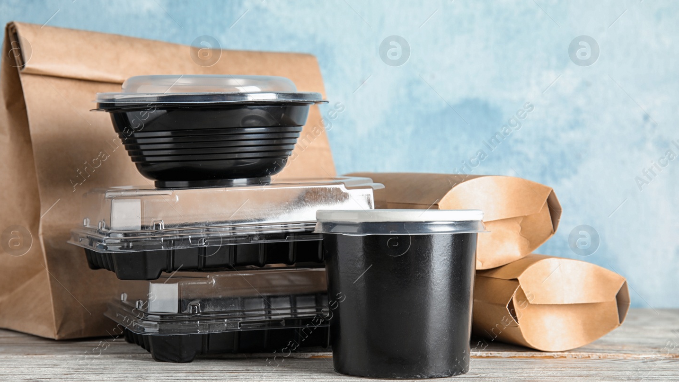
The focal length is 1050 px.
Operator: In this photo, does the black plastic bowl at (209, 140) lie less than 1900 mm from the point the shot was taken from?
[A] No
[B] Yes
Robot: [B]
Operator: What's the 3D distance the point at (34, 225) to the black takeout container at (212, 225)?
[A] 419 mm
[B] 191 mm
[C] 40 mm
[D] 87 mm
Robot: [B]
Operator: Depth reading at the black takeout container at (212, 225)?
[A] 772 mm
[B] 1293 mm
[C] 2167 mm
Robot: [A]
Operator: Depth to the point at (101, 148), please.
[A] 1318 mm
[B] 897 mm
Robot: [B]
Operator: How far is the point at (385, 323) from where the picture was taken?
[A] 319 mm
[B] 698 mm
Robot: [B]
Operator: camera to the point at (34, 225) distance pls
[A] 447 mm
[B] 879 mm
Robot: [B]
